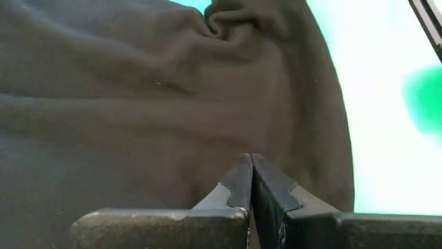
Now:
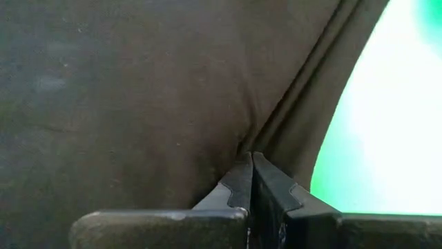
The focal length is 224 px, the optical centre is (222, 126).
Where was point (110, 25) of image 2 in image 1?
[150, 163]
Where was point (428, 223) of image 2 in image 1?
on the gripper
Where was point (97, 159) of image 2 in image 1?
out of view
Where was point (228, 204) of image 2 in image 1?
on the gripper
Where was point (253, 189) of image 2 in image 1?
on the gripper
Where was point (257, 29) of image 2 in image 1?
[268, 157]
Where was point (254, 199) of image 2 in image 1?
on the gripper
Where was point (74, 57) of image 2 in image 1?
[121, 193]
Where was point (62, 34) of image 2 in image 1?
[112, 173]
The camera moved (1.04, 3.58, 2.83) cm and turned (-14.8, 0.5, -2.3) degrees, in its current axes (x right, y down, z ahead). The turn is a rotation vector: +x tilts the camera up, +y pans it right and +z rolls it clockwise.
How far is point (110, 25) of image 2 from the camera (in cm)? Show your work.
In image 1: (150, 163)
Lens distortion: small
With the camera's turn undone = (150, 163) rotated by (14.8, -0.5, 2.3) degrees = (148, 102)
Disparity in y = 102 - 25 = 77 px
Pixels from centre = 102 - 126 = -24 px
Depth = (focal length * move down - pixels from centre * move ahead) / disparity = (224 * 3.58 - (-24) * 2.83) / 77 = (801.92 - (-67.92)) / 77 = 869.84 / 77 = 11.3 cm
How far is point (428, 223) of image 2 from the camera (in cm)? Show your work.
In image 1: it moves with the camera, so can't triangulate
Depth by eye ~ 3.3 cm
